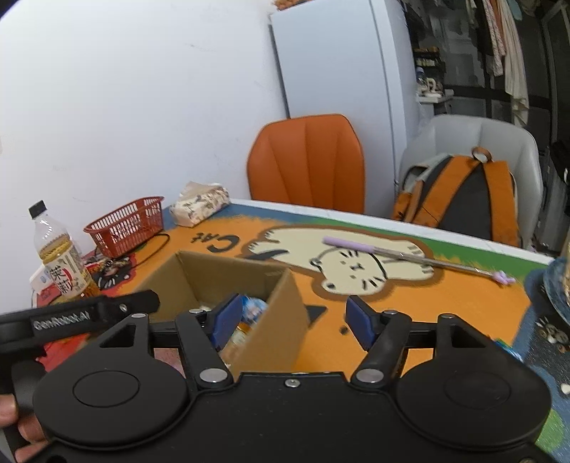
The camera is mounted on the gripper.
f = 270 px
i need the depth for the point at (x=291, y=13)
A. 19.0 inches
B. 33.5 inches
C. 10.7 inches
B

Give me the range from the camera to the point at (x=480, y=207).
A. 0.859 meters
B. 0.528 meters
B

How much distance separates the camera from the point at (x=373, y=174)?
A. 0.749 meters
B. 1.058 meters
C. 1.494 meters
B

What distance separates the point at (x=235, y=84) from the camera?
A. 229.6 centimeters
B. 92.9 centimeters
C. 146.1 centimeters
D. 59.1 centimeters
B

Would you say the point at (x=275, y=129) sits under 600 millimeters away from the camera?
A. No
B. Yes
A

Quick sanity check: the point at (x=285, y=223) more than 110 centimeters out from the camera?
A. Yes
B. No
B

